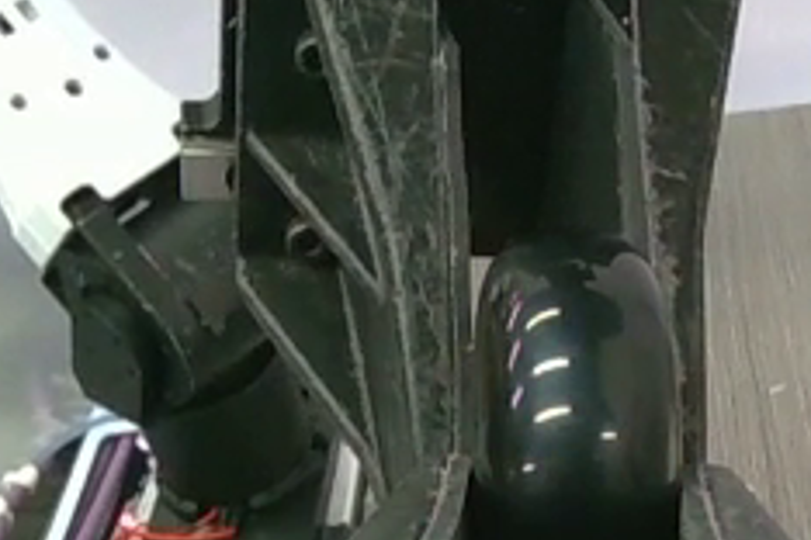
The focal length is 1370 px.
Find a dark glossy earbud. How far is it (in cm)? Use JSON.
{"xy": [580, 475], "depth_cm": 12.7}
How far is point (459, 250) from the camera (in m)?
0.164
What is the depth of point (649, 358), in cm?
13.4
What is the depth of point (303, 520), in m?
0.521
